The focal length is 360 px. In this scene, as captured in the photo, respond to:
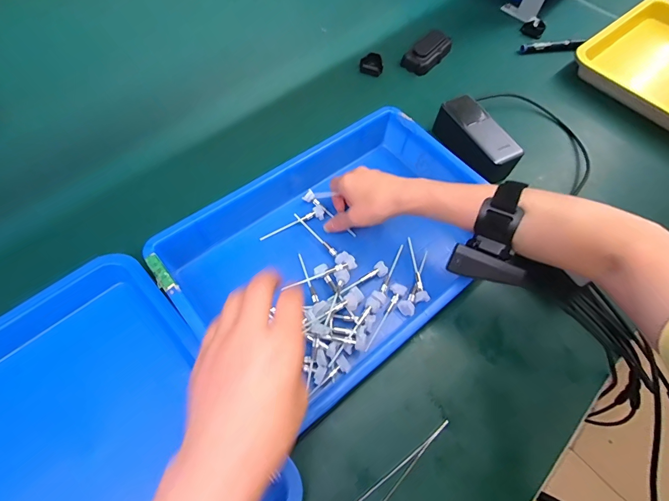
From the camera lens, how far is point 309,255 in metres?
0.436

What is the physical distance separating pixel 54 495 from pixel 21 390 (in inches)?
4.69

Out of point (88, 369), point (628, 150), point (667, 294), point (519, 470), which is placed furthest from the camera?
point (628, 150)

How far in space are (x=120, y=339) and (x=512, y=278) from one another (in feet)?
1.682

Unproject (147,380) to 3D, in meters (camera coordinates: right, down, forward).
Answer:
(-0.264, 0.183, 0.512)

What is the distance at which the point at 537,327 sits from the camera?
416 mm

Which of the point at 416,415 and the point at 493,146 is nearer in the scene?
the point at 416,415

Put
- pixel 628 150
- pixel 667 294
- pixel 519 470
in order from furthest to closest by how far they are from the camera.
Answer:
pixel 628 150
pixel 519 470
pixel 667 294

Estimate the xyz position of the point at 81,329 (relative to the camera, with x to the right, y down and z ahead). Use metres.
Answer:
(-0.340, 0.107, 0.488)

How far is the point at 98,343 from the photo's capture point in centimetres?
49.4

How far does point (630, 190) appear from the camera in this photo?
0.537 meters

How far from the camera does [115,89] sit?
60.3 cm

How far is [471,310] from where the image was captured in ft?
1.380

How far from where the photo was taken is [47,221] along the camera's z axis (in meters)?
0.530

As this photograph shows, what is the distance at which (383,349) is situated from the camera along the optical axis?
1.112 ft

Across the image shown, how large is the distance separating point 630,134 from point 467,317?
0.462m

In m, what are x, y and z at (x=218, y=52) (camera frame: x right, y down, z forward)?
(-0.211, -0.362, 0.661)

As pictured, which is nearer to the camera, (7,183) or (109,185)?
(7,183)

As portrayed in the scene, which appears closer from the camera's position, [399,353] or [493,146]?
[399,353]

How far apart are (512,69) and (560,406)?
560 millimetres

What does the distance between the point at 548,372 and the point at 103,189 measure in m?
0.687

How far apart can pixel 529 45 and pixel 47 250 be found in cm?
85.9

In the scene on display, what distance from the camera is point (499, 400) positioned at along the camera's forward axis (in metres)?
0.379
